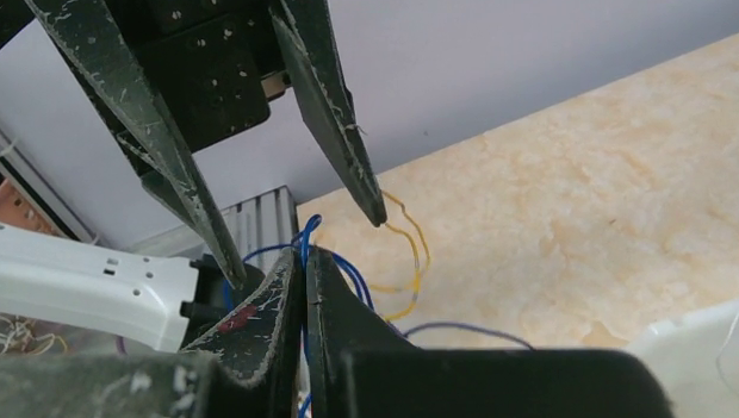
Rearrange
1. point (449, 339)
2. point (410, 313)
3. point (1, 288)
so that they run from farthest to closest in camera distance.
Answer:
point (410, 313) → point (449, 339) → point (1, 288)

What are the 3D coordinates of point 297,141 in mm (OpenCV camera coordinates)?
(-100, -93, 695)

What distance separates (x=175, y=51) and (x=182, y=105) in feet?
0.071

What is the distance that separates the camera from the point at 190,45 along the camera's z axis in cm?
17.9

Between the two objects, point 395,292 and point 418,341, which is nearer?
point 418,341

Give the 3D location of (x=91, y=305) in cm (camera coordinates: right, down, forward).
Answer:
(-20.8, 7.2, 37.0)

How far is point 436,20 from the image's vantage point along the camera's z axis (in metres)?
0.629

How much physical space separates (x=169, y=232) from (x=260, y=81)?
60.0cm

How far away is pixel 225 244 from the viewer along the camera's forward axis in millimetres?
152

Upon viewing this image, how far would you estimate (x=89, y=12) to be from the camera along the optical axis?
0.143 metres

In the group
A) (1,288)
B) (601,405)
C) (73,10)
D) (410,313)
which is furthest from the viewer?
(410,313)

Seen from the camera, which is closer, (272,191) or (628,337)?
(628,337)

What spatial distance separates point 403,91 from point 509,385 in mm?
665

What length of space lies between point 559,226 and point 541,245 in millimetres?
29

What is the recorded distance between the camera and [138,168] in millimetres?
194

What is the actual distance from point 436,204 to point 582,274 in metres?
0.183

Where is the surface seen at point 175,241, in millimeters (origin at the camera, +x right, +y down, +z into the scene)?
(-279, 46, 721)

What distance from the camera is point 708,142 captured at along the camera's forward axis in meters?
0.554

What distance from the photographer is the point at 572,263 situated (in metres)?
0.500

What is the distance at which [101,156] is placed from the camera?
64.5 centimetres

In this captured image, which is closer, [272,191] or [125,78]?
[125,78]

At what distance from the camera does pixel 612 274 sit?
480 millimetres

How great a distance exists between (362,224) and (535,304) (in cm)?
22.8
